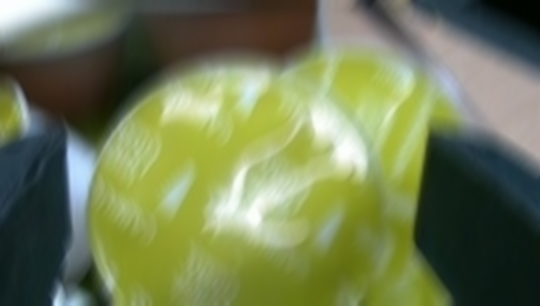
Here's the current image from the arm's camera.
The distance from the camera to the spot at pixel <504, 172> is 8.3 centimeters.
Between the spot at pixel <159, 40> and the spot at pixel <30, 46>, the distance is 3.1 centimeters.
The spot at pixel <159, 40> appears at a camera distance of 13.8 centimeters.
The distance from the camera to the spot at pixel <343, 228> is 10.1 centimeters.
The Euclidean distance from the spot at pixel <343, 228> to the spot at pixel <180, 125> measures 3.3 centimeters.
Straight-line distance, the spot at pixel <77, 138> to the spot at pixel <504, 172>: 10.0 centimeters.
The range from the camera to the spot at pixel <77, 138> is 14.1 centimeters.
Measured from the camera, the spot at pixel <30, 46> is 12.4 centimeters away.
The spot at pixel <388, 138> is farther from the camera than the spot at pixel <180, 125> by 2.8 centimeters.
